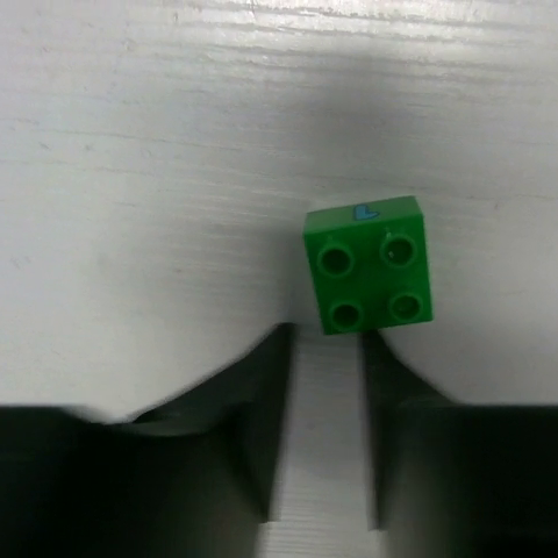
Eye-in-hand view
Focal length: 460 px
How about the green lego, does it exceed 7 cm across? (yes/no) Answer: No
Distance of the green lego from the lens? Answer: Approx. 11.6 cm
